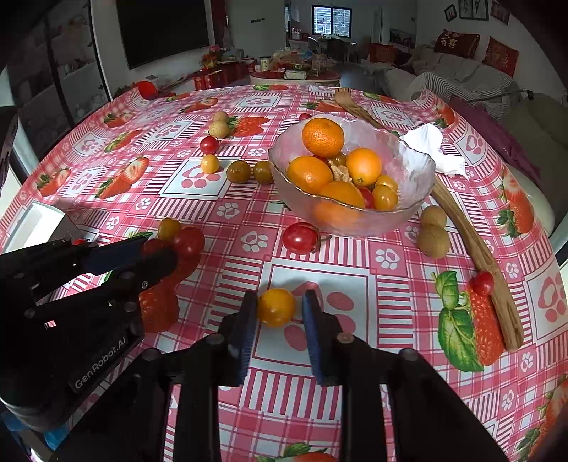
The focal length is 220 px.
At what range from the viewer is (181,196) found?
0.619 feet

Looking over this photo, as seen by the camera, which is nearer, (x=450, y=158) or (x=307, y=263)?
(x=307, y=263)

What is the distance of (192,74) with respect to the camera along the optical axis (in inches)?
84.97

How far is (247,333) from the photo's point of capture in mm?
87

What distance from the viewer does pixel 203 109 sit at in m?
0.34

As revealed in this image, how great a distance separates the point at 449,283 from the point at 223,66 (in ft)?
11.88

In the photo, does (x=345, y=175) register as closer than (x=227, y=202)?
Yes

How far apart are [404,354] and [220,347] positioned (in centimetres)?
7.0

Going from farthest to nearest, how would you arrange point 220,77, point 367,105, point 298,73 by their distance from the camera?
point 220,77 > point 298,73 > point 367,105

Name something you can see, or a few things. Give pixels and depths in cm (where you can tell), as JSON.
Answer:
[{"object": "crumpled tissue", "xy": [433, 149], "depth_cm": 17.5}, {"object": "yellow-orange tomato", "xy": [276, 307], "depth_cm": 11.2}, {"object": "wooden scratcher", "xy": [472, 245]}]

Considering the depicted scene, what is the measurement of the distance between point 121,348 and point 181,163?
8.62 inches

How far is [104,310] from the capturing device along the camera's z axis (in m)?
0.07

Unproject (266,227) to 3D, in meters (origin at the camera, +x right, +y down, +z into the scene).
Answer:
(-0.008, -0.011, 0.161)

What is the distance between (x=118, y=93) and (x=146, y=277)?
7.818ft

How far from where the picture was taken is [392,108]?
0.33 metres

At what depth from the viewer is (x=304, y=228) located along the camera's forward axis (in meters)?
0.14

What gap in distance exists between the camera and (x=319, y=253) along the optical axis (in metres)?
0.15

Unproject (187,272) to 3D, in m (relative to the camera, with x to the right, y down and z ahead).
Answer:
(-0.063, 0.021, 0.141)
